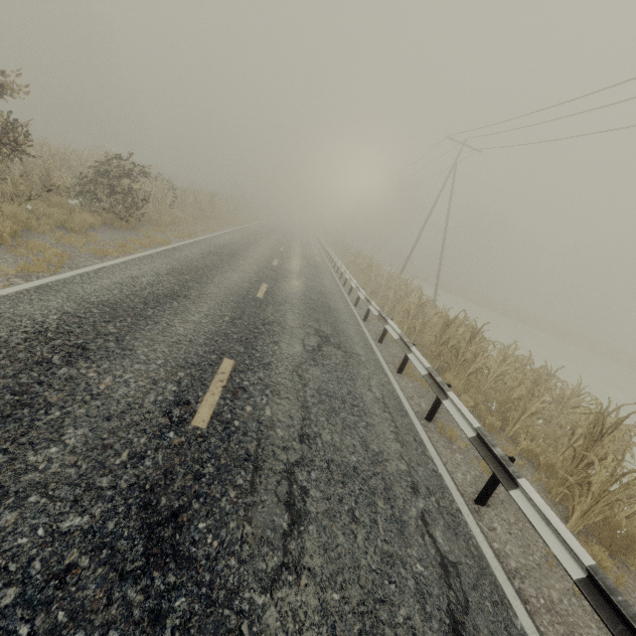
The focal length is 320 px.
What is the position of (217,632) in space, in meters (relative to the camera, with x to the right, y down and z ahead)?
(-0.66, 2.06, 2.08)

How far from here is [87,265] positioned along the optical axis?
742 centimetres

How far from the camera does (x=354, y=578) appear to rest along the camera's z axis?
276 centimetres

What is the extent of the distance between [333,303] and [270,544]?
32.4 ft

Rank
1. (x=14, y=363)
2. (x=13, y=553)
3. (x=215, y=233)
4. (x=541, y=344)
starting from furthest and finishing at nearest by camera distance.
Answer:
(x=541, y=344)
(x=215, y=233)
(x=14, y=363)
(x=13, y=553)

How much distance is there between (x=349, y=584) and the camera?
2693 mm

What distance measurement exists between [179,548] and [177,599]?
1.13 feet

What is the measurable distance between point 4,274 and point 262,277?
7013 mm

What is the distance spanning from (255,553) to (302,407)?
2.31 meters

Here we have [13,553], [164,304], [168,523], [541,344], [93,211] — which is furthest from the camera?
[541,344]

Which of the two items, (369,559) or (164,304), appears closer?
(369,559)

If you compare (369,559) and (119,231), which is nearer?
(369,559)

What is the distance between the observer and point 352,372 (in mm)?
6891

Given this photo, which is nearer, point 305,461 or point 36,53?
point 305,461

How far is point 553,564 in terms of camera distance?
163 inches

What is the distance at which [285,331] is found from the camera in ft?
24.7

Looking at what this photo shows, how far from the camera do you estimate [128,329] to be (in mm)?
5113

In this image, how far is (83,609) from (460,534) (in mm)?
3724
